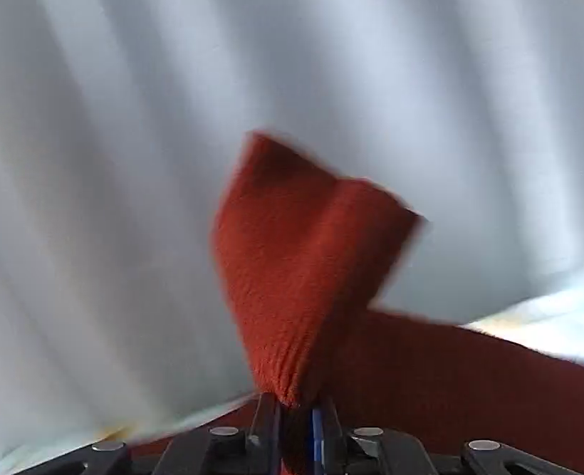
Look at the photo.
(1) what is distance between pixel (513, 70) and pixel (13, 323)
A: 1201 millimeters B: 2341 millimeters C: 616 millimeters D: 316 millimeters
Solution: C: 616 millimeters
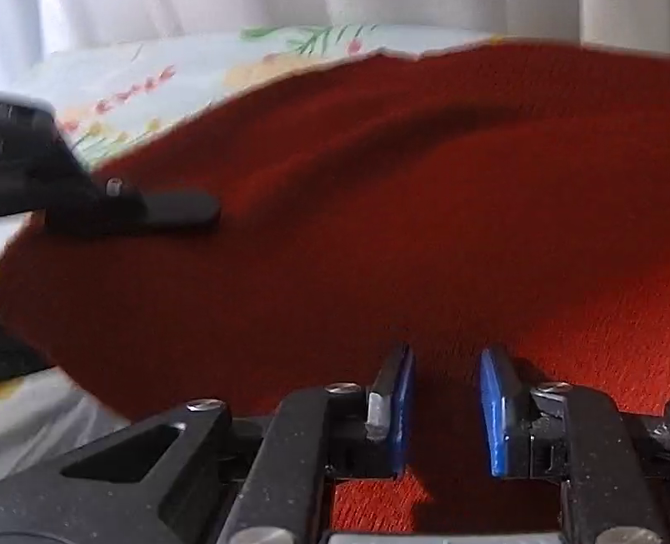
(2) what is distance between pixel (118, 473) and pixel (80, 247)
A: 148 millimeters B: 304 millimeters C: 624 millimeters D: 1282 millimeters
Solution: A: 148 millimeters
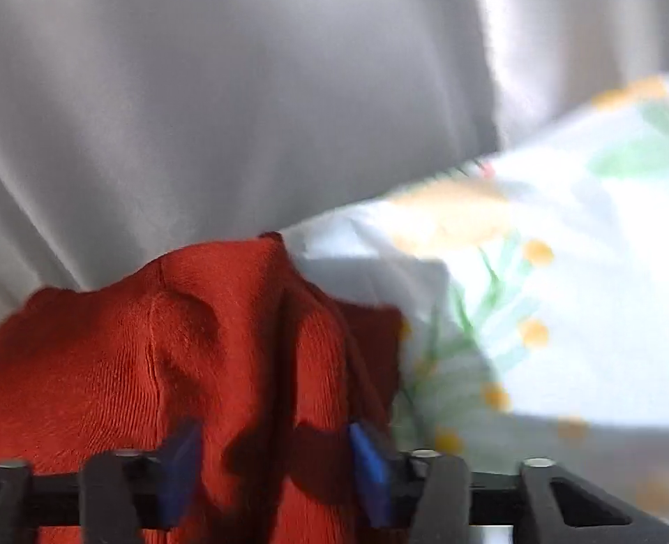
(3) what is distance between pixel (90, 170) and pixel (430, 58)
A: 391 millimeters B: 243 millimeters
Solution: B: 243 millimeters
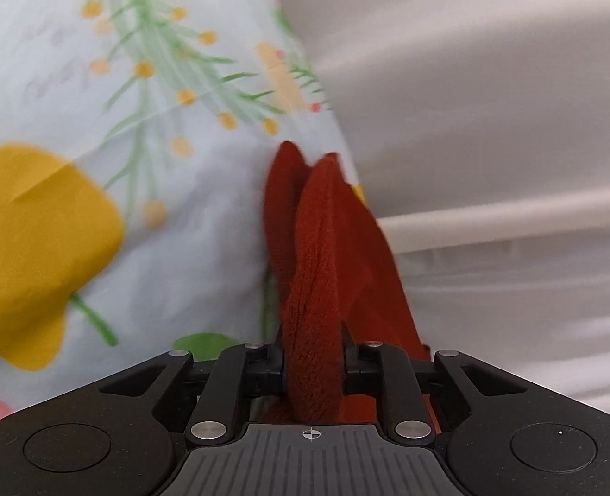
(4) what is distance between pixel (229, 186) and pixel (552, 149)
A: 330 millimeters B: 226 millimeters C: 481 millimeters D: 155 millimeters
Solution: A: 330 millimeters
